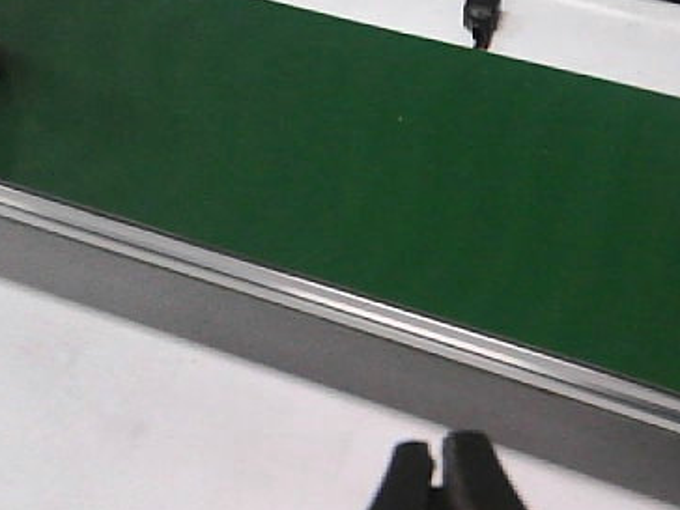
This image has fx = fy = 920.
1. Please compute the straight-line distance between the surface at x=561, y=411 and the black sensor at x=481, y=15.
27.3 centimeters
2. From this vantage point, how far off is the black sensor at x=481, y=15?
52.6 centimeters
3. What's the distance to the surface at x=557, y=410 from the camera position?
33.6 centimeters
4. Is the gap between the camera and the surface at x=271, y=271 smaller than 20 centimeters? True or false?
false
